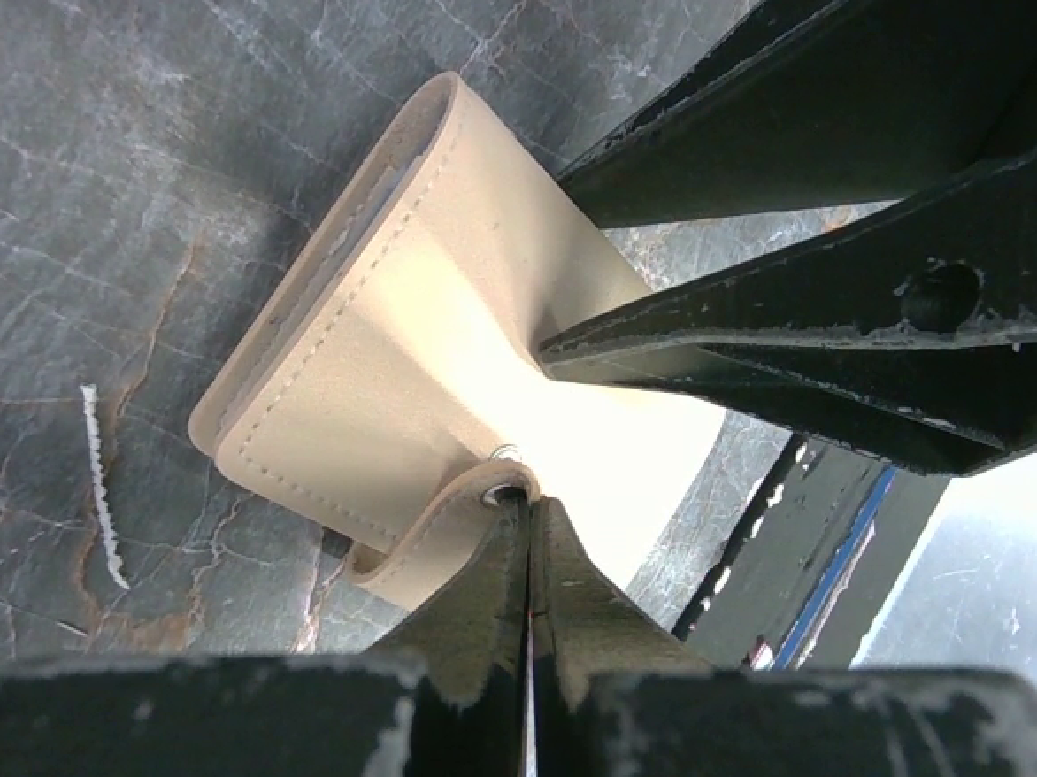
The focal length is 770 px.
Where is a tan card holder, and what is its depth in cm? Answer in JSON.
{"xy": [379, 386], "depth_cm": 12.6}
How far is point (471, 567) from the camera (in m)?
0.105
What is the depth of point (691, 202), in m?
0.148
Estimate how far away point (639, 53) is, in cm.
16.6
